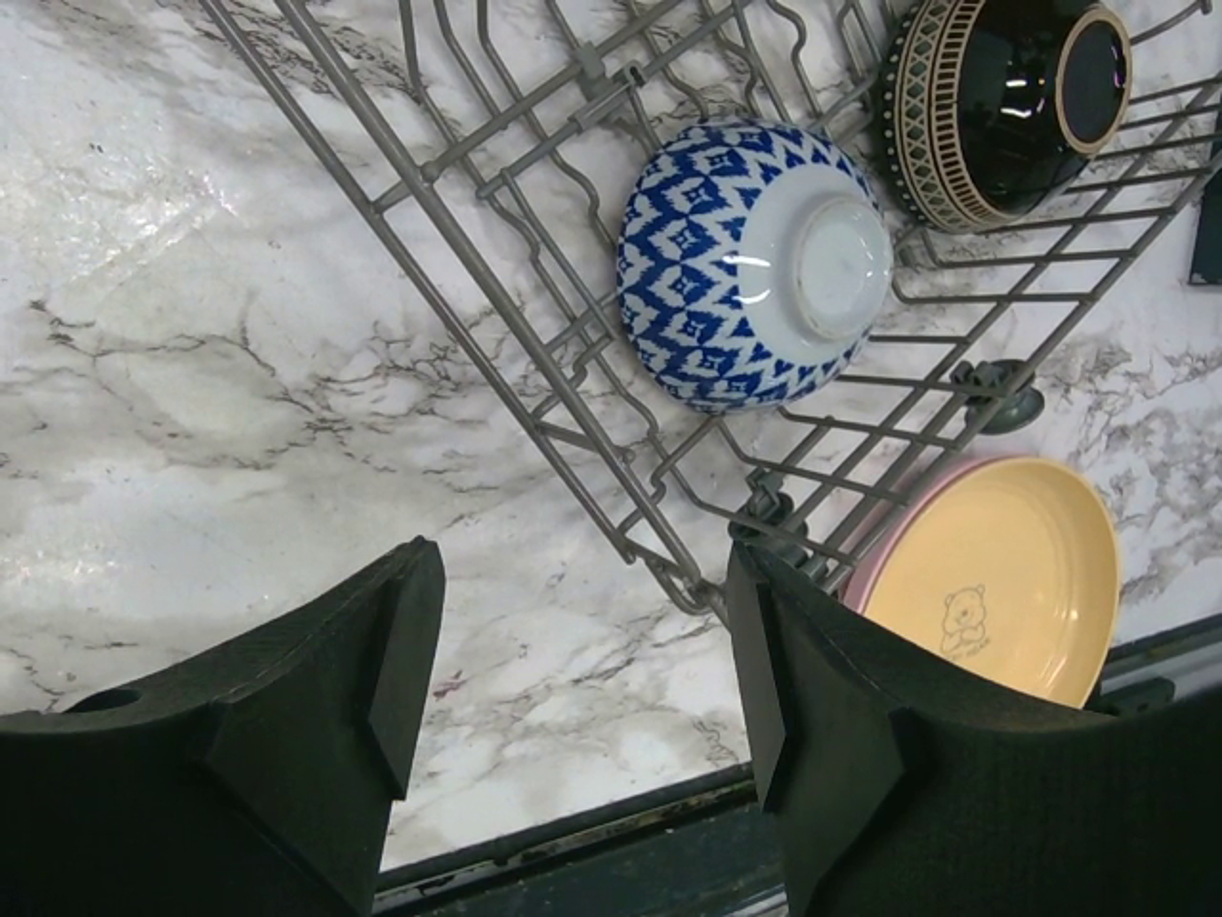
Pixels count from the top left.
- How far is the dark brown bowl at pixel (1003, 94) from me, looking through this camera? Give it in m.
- 0.29m
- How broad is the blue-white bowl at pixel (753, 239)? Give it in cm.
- 10cm
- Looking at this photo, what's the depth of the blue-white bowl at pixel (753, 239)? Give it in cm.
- 25cm
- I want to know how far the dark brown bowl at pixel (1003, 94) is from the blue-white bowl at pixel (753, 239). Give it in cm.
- 13cm
